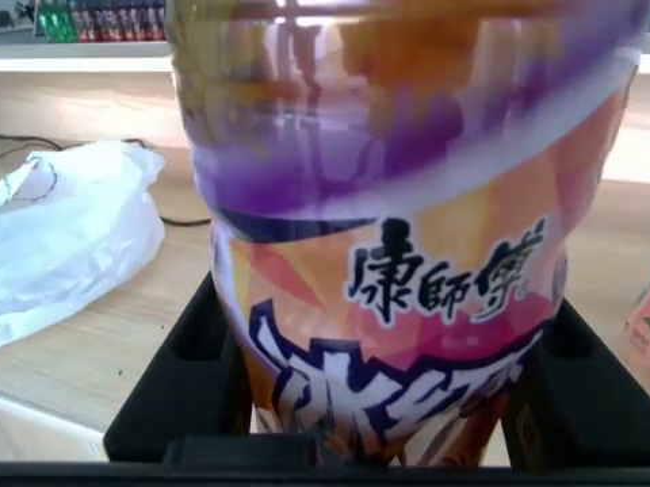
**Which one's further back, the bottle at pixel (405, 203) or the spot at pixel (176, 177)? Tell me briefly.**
The spot at pixel (176, 177) is further away.

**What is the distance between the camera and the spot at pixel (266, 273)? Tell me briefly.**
Somewhere near 2.6 inches.

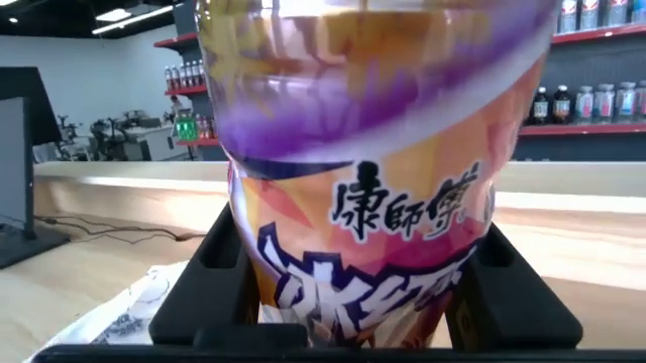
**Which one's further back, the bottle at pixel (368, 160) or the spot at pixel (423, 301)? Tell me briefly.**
The spot at pixel (423, 301) is further away.

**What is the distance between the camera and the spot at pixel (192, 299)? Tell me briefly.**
Somewhere near 2.8 inches.

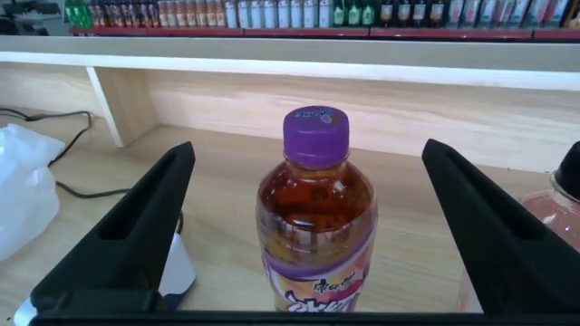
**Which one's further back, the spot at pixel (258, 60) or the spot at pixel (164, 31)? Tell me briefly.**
The spot at pixel (164, 31) is further away.

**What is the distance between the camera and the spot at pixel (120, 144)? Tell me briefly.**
Somewhere near 21.2 inches.

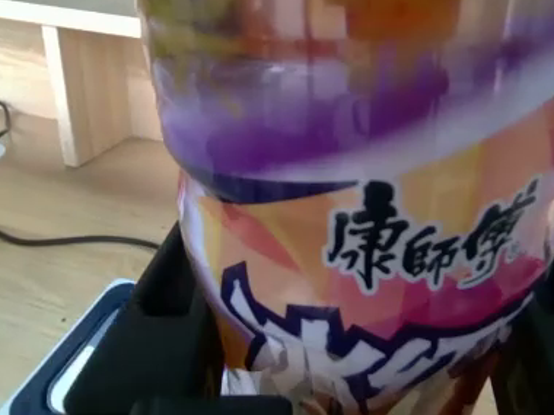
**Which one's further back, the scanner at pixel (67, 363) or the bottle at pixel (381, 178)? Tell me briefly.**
The scanner is further away.

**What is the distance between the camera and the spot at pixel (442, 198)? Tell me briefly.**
Somewhere near 2.3 inches.

